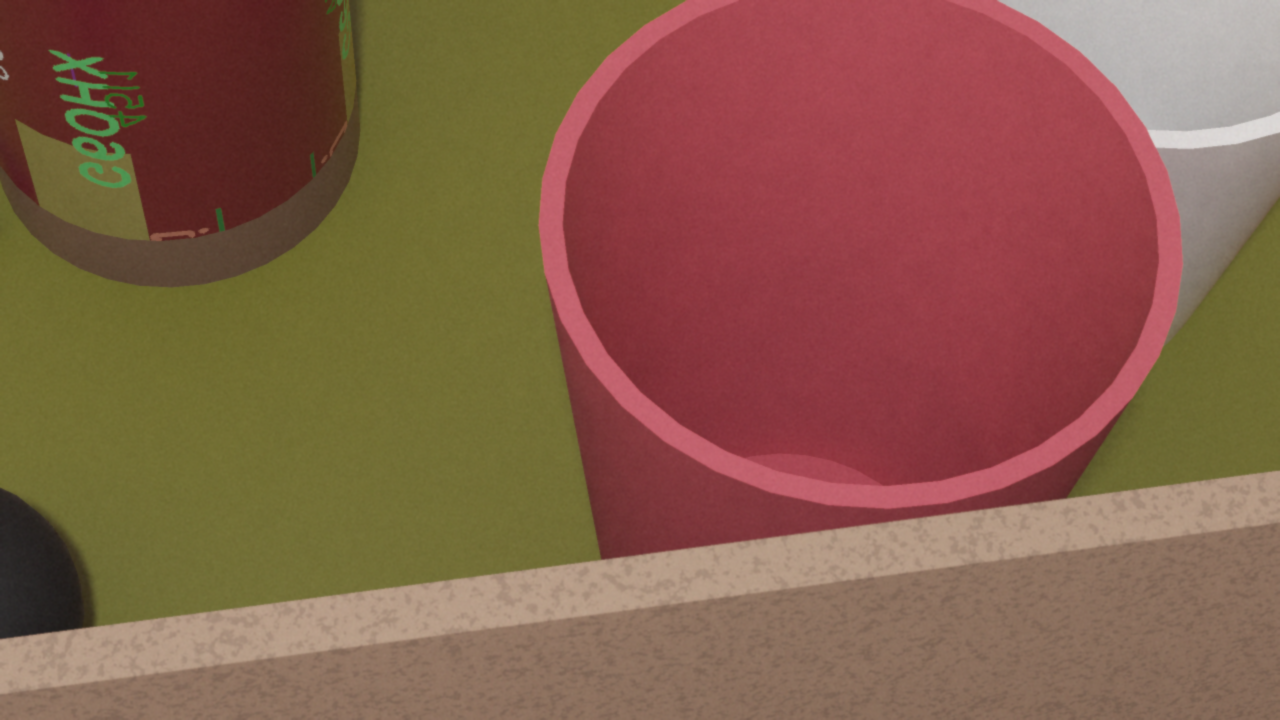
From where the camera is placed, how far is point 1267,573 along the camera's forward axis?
269 millimetres

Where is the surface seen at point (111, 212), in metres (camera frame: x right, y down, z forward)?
(-0.088, -0.025, 0.446)

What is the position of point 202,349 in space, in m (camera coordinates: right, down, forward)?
(-0.075, -0.002, 0.460)

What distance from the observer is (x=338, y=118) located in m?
0.459

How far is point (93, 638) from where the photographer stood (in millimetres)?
248

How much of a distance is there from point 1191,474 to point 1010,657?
186mm

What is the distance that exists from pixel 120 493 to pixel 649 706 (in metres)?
0.194

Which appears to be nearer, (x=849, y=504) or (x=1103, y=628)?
(x=1103, y=628)

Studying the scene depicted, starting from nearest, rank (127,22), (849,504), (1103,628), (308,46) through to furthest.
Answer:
(1103,628) < (849,504) < (127,22) < (308,46)

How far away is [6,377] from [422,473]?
73 millimetres

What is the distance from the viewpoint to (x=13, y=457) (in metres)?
0.448

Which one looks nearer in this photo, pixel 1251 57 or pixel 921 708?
pixel 921 708

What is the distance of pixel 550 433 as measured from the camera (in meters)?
0.454

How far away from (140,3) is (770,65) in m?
0.097

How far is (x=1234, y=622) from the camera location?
0.278m

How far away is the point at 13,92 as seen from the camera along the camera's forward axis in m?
0.426

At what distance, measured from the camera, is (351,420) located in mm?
454

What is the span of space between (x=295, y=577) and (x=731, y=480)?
0.136m

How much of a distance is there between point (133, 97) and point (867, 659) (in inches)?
7.56

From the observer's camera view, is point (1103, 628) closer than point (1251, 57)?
Yes

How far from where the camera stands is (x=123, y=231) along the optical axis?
451mm

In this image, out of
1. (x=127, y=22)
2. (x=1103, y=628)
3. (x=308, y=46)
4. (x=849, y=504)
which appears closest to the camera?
(x=1103, y=628)

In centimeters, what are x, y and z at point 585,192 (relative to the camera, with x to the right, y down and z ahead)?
(-0.7, -2.2, 35.6)
